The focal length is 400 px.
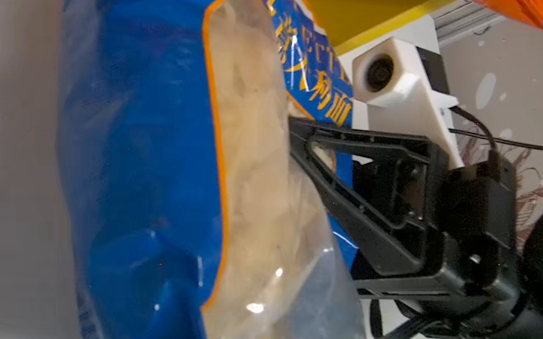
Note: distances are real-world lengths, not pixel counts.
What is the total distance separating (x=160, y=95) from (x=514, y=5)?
0.224m

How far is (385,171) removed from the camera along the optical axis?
22.2cm

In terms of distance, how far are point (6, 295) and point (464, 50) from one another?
934mm

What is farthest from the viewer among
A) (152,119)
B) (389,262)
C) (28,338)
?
(389,262)

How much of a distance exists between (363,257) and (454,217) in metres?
0.044

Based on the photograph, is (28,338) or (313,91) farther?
(313,91)

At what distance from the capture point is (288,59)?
19.0 cm

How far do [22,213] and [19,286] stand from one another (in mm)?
32

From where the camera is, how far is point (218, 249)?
9.8 cm

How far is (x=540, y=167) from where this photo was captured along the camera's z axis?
796 mm

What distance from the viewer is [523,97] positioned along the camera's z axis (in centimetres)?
83.5

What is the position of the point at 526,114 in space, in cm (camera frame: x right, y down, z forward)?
(41.6, -8.8, 82.6)

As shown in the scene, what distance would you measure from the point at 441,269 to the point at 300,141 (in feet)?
0.249

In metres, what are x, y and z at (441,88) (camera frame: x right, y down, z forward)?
(0.095, -0.045, 0.273)

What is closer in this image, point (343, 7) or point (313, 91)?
point (313, 91)

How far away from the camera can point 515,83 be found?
0.845m

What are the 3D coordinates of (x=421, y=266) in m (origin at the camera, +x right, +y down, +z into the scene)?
(0.061, 0.040, 0.197)

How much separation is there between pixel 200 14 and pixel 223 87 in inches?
0.89

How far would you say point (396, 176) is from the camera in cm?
21.9

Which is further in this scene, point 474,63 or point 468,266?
point 474,63

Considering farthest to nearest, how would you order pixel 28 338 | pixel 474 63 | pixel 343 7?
pixel 474 63 > pixel 343 7 > pixel 28 338

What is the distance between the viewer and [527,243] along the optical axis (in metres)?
0.255

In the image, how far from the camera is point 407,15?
319 mm
